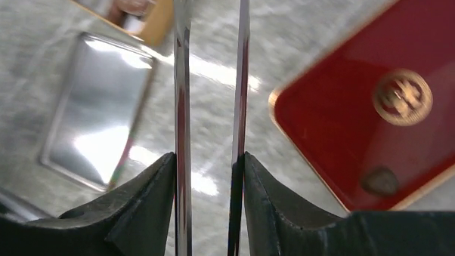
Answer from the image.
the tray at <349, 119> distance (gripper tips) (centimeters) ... 22.6
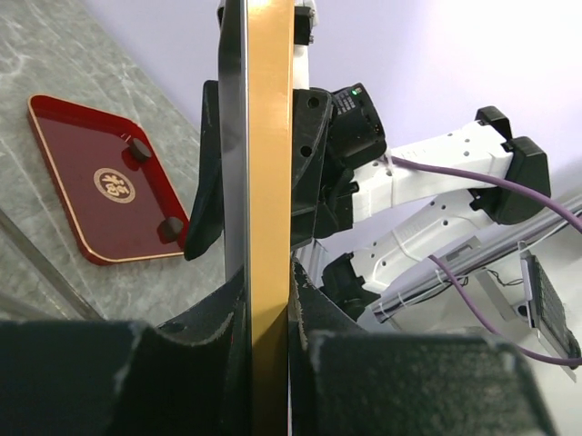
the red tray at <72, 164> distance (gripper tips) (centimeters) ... 38.7
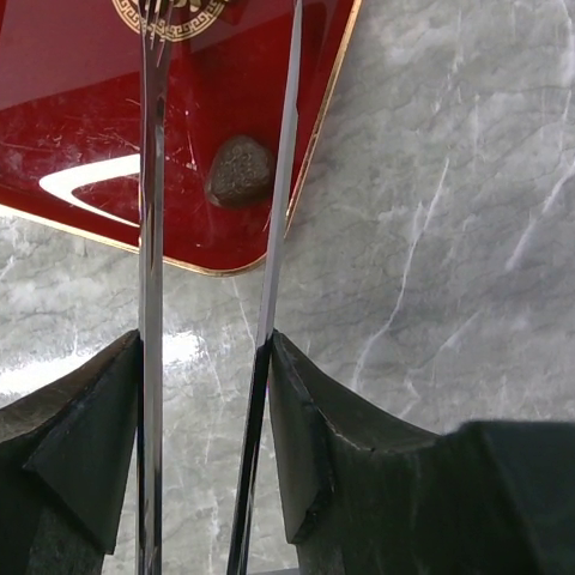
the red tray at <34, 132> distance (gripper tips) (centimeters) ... 14.4
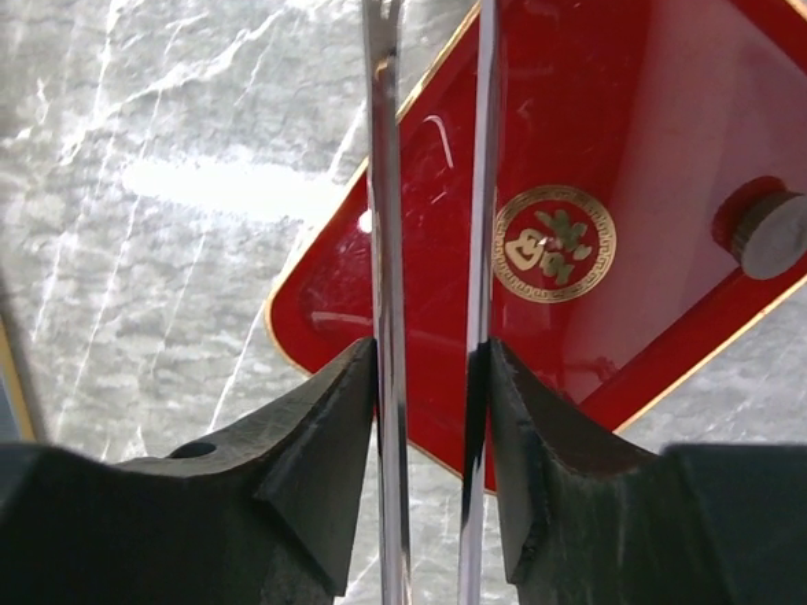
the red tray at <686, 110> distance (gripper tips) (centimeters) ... 14.5
